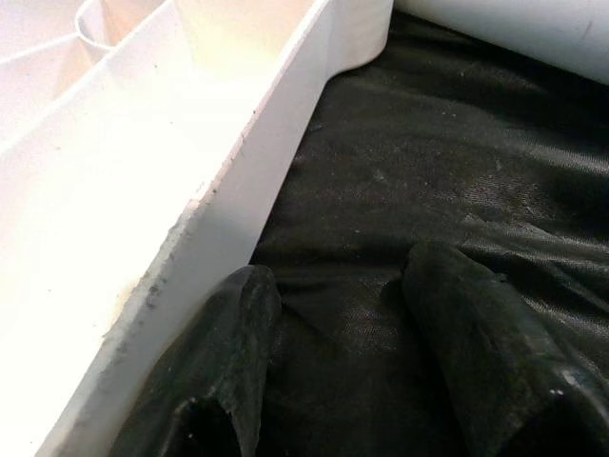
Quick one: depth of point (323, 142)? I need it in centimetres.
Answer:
14.6 centimetres.
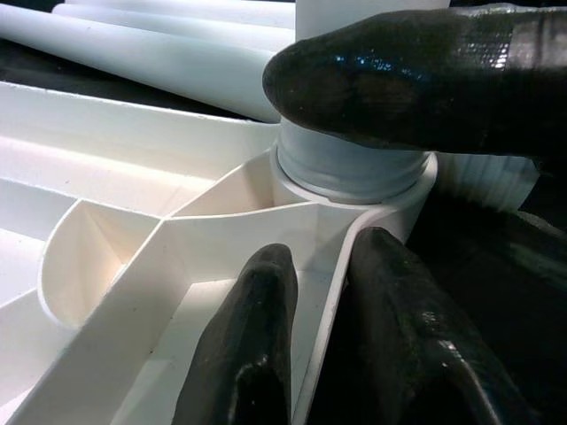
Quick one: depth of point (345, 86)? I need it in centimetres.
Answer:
7.2 centimetres.
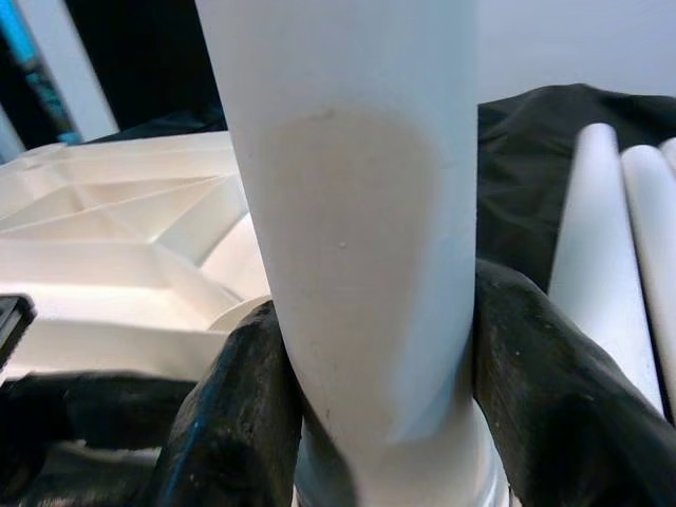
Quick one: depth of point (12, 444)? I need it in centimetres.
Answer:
12.2 centimetres.
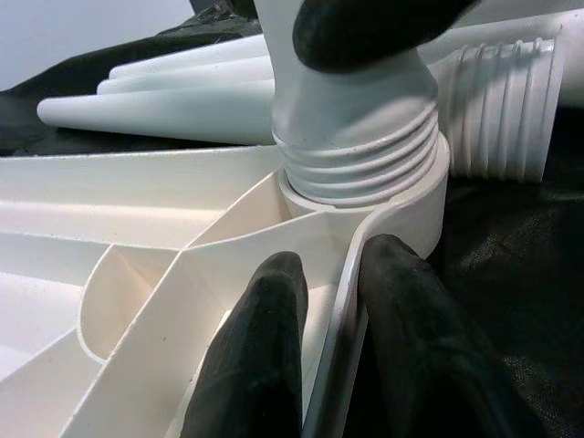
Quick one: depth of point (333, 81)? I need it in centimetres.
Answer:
9.3 centimetres.
